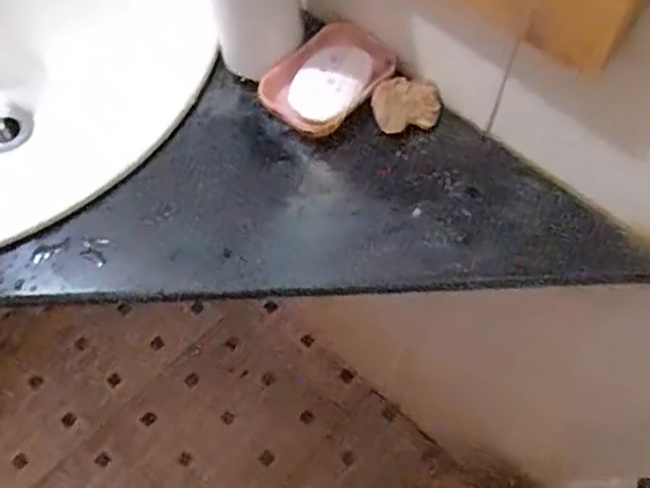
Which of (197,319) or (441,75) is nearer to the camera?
(441,75)

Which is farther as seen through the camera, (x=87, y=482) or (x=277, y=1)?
(x=87, y=482)

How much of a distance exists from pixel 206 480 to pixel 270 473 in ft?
0.364

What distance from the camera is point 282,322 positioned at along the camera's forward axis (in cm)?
125.7

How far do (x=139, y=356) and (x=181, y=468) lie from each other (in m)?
0.229

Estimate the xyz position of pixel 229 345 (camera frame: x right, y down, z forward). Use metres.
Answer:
(-0.177, 0.187, 1.244)

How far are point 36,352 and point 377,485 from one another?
0.646m

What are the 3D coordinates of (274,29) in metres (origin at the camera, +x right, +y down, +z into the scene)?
(-0.038, -0.163, 0.511)

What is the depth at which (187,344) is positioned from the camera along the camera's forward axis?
1.250 m

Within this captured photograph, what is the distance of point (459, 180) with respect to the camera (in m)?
0.513

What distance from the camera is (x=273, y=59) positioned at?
52.6 centimetres

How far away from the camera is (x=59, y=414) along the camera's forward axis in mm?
1222

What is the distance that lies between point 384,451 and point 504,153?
2.470ft

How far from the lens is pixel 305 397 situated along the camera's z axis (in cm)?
121.3

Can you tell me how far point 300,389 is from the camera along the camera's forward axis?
121.7 centimetres

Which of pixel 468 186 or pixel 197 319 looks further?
pixel 197 319

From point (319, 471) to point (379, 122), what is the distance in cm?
80.4

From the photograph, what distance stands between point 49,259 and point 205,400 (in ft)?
2.584

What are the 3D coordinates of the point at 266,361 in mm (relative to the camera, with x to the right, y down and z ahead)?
(-108, 216, 1237)

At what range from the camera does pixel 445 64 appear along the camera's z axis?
21.01 inches

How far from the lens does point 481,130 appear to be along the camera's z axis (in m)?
0.529
